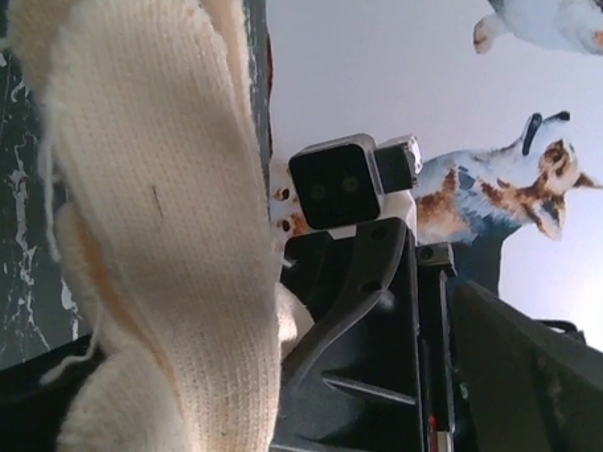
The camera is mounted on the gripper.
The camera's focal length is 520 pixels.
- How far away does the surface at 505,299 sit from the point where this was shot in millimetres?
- The depth is 728 mm.
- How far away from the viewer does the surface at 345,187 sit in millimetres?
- About 256 mm.
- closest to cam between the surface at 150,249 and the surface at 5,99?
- Looks like the surface at 150,249.
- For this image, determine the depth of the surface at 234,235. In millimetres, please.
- About 91 mm.
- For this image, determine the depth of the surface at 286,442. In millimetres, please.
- It's 131 mm away.
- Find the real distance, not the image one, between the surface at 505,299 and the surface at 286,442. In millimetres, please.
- Looks like 669 mm.
